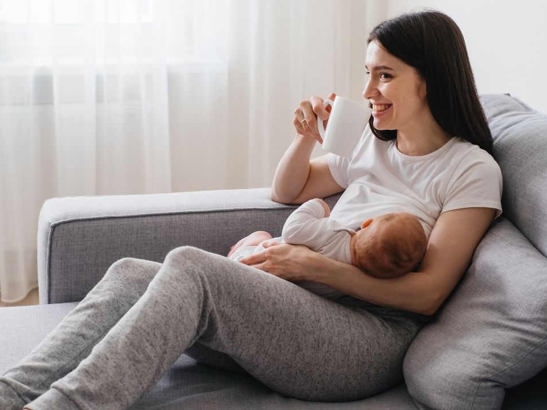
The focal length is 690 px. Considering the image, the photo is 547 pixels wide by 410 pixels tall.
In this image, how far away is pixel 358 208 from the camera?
5.45 feet

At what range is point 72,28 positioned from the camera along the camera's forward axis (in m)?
2.73

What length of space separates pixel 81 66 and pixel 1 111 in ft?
1.16

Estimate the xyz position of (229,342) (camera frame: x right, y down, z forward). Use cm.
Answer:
(-8, 26, 132)

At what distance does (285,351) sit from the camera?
52.5 inches

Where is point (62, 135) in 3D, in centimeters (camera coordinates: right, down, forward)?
(-85, -28, 278)

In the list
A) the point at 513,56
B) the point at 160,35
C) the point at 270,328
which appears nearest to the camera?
the point at 270,328

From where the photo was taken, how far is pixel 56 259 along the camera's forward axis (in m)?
1.81

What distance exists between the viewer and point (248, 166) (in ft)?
9.86

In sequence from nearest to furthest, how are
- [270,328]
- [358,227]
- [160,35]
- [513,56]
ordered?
[270,328] → [358,227] → [513,56] → [160,35]

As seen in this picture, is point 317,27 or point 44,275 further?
point 317,27

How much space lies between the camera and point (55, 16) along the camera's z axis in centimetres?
266

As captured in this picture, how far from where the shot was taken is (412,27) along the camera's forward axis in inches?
61.6

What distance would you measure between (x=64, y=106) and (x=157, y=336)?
1.81 m

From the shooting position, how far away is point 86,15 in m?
2.68

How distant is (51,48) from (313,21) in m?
1.05

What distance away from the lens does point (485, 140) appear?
1.60 meters

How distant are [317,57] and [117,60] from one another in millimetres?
825

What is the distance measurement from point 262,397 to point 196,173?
171cm

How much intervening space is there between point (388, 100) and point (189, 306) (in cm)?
71

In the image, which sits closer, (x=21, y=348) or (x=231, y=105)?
(x=21, y=348)

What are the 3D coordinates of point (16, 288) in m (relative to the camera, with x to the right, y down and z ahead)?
(-1.05, 0.34, 2.84)
